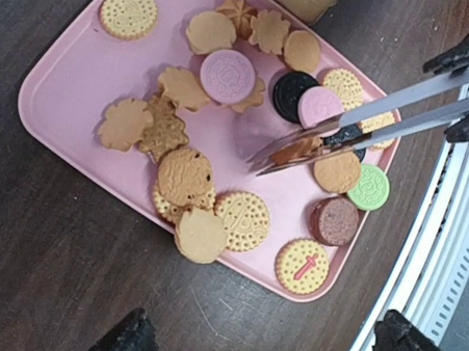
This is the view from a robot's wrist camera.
### Do you disagree or agree: the gripper isn't to the right of the dark red round cookie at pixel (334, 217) in the wrist camera image.
agree

### From the wrist camera's view, on which side of the gripper, left or right, could another object sit without sharing the dark red round cookie's side?
left

### Would the pink tray at pixel (89, 69) get closer to the centre if the camera's view shifted left?
yes

